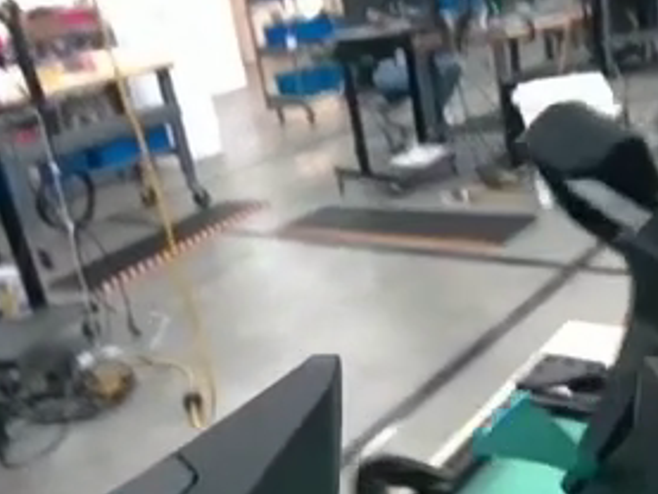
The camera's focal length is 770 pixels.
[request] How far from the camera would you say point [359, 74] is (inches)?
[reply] That's 197.8 in.
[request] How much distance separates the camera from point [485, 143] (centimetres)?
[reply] Somewhere near 483.6 cm.
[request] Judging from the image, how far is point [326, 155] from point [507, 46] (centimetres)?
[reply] Around 155.0 cm, point to point.
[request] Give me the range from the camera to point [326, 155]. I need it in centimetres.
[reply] About 579.1 cm.
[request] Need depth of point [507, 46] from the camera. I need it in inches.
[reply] Roughly 200.2 in.
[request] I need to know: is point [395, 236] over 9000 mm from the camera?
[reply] no
